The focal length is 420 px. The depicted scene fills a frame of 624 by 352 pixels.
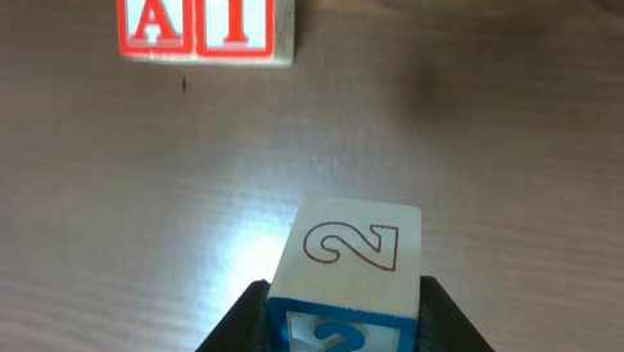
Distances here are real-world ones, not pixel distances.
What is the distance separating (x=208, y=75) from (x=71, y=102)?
6.9 centimetres

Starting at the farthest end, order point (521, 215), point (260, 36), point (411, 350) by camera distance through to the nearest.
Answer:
point (521, 215) > point (260, 36) > point (411, 350)

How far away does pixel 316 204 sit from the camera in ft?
0.342

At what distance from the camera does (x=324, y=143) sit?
0.178 m

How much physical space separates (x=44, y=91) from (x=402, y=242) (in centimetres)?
18.8

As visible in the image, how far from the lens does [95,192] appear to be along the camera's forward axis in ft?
0.669

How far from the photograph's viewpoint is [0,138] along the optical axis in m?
0.208

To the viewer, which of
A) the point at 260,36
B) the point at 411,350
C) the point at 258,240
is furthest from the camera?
the point at 258,240

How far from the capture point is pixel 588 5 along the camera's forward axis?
14.9 centimetres

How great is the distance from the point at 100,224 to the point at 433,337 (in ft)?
0.601

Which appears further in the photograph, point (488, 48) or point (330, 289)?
point (488, 48)

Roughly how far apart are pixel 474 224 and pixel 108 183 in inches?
6.60

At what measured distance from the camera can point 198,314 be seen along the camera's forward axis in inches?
8.12

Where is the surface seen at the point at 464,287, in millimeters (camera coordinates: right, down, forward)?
(66, 48, 179)

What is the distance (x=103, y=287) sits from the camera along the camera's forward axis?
213 millimetres

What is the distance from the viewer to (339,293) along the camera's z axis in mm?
81

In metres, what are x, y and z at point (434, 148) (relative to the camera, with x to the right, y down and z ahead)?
(0.051, -0.012, 0.170)

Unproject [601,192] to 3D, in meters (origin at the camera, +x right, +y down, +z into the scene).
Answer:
(0.117, 0.007, 0.161)

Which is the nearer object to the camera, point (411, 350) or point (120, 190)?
point (411, 350)

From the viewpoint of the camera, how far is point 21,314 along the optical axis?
0.742 ft

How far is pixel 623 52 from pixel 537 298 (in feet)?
0.344

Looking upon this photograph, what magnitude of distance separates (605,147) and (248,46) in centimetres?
14.3

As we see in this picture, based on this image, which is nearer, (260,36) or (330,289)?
(330,289)
